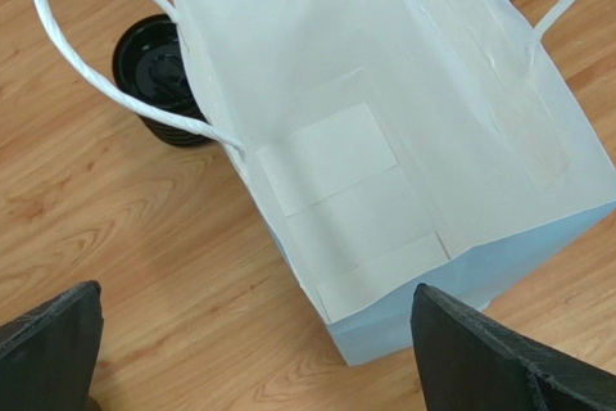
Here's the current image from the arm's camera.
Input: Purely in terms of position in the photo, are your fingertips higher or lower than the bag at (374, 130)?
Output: lower
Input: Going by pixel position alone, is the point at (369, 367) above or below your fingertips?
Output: below
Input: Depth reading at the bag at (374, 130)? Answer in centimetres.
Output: 49 cm
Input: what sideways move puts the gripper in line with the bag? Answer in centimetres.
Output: 10 cm right
